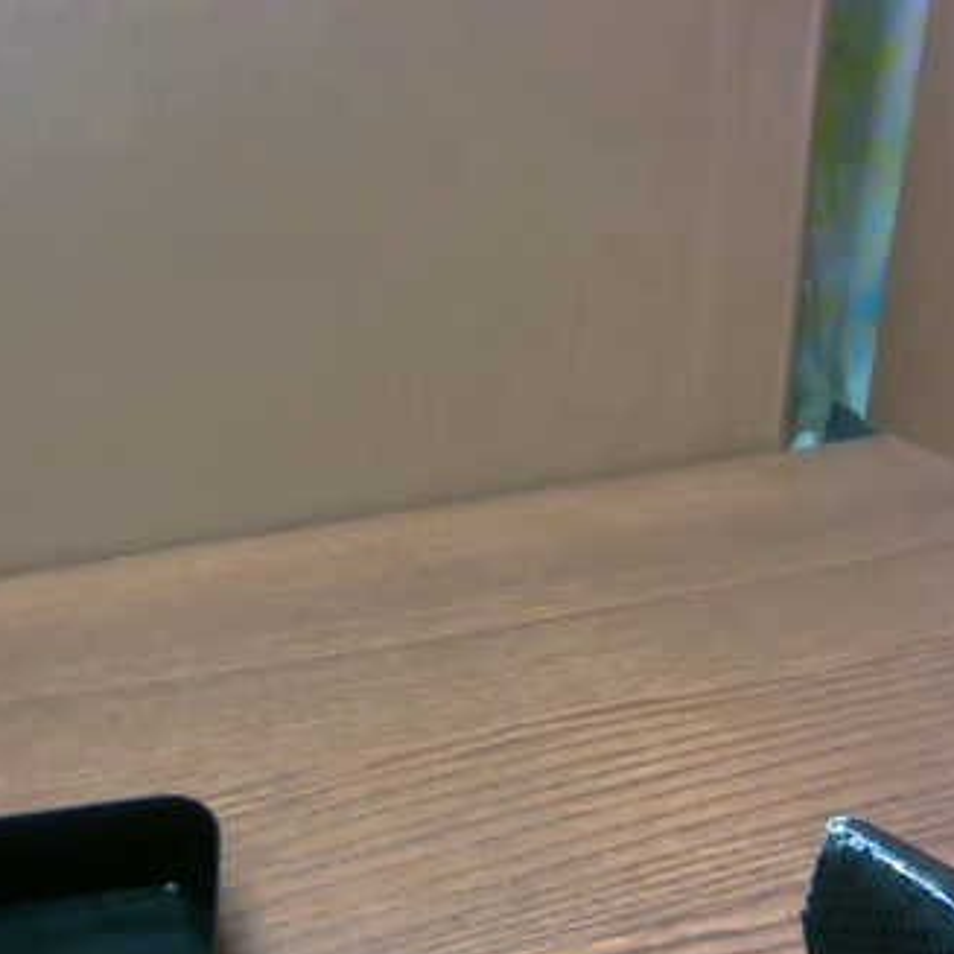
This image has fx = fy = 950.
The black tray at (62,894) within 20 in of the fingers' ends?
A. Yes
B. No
A
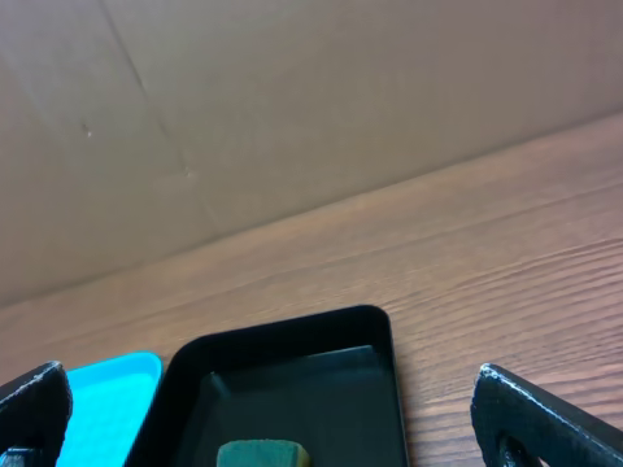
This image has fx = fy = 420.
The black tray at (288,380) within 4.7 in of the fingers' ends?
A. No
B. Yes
A
